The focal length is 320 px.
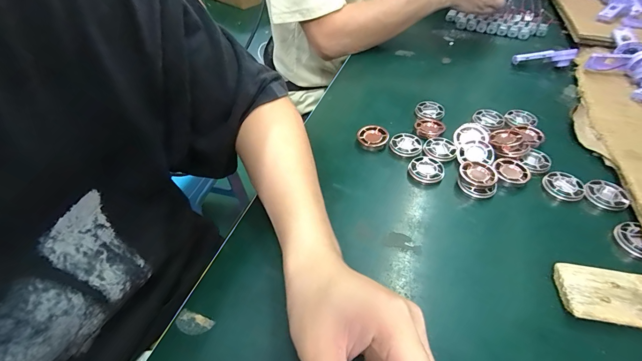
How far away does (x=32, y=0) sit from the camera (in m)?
0.17

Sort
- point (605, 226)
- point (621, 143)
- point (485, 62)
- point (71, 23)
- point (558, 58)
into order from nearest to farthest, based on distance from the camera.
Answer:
point (71, 23) < point (605, 226) < point (621, 143) < point (558, 58) < point (485, 62)

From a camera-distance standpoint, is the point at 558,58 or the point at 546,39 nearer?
the point at 558,58

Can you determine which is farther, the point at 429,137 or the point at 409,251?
the point at 429,137

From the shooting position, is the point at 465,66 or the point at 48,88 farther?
the point at 465,66

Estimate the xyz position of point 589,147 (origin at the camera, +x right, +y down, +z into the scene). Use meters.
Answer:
(0.334, -0.041, 0.393)

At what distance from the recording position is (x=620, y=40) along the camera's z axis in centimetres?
53.7

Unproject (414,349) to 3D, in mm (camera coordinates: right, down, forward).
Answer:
(49, 88, 165)

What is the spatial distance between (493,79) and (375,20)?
230mm

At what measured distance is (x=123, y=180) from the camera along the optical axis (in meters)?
0.29

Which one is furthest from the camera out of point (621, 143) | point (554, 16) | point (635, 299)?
point (554, 16)

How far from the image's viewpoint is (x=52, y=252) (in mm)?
247

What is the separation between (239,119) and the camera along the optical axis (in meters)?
0.33

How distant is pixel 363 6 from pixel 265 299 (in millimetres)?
510

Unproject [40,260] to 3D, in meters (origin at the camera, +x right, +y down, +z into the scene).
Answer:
(-0.212, 0.061, 0.240)

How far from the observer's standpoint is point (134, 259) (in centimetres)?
30.3

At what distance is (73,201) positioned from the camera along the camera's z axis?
0.841 ft

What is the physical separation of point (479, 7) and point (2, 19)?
2.209 feet

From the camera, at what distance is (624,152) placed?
0.37 metres

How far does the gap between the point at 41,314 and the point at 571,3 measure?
111.3 centimetres

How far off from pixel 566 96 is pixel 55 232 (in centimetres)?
66.1

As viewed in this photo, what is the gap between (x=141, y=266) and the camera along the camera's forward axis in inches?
12.03
